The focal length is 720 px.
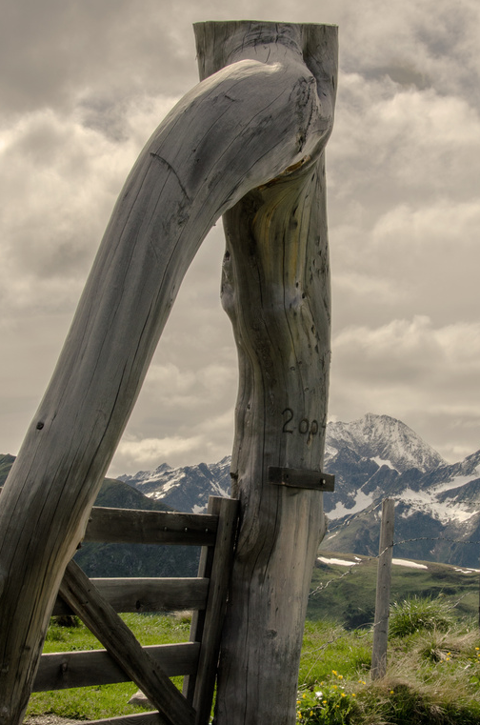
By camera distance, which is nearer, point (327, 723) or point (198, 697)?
point (198, 697)

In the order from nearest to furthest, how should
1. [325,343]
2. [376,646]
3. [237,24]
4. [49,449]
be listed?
[49,449], [237,24], [325,343], [376,646]

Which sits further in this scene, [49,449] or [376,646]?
[376,646]

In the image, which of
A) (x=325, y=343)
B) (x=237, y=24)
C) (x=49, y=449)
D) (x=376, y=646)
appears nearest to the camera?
(x=49, y=449)

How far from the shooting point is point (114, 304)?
370 centimetres

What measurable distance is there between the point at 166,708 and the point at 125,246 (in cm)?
375

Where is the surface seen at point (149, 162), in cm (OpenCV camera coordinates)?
(-51, -112, 399)

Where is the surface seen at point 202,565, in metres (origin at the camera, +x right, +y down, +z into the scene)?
(-0.31, 1.68, 6.00)

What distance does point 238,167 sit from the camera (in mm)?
4238

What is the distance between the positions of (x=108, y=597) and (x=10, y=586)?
1842 millimetres

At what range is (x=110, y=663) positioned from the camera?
5.20 m

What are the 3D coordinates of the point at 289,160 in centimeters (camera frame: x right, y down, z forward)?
(32, -132, 469)

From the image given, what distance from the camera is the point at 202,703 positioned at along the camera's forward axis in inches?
233

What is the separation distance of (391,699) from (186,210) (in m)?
5.84

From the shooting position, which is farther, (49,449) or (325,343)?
(325,343)

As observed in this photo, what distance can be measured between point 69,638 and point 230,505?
569 cm

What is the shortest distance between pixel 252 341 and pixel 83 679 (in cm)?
287

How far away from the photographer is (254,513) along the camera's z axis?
19.9ft

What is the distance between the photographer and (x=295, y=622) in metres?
6.02

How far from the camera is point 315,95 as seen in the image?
4789mm

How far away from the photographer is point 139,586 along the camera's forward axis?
541 centimetres

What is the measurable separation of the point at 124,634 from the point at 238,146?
345 centimetres

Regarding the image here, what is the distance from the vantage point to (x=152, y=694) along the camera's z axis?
547 centimetres
